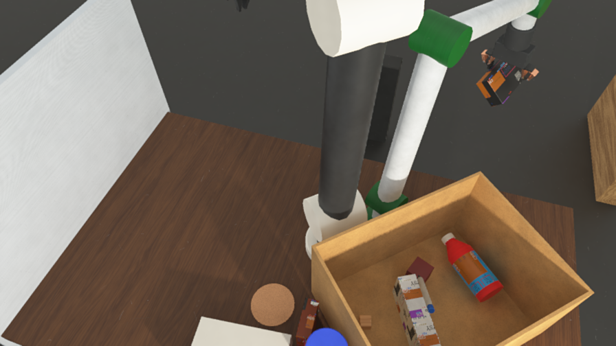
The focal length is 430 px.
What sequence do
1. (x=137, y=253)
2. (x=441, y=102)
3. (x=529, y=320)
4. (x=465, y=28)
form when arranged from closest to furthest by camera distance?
(x=465, y=28) → (x=529, y=320) → (x=137, y=253) → (x=441, y=102)

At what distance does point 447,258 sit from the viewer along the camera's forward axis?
3.375 feet

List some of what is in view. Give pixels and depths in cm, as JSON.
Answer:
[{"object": "block", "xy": [365, 322], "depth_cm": 91.3}, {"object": "coaster", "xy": [272, 305], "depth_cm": 96.1}, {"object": "box", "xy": [500, 82], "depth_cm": 119.1}]

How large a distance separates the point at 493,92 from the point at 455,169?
1006 millimetres

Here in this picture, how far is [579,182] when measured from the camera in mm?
2089

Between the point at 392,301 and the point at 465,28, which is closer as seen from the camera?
the point at 465,28

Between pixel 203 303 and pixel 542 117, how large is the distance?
84.31 inches

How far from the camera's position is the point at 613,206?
2.000 metres

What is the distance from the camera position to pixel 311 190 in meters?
1.158

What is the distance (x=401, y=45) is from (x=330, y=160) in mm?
2256

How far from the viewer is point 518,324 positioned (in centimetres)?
93.2

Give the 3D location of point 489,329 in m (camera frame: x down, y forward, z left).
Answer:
(0.336, 0.926, -0.391)

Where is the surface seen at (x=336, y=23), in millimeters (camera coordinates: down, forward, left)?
(-166, 480, -32)

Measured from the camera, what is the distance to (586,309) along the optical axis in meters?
1.707

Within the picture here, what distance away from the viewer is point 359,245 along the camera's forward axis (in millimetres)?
898

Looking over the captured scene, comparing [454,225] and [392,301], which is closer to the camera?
[392,301]

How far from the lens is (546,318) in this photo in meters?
0.722

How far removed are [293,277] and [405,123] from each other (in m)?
0.443
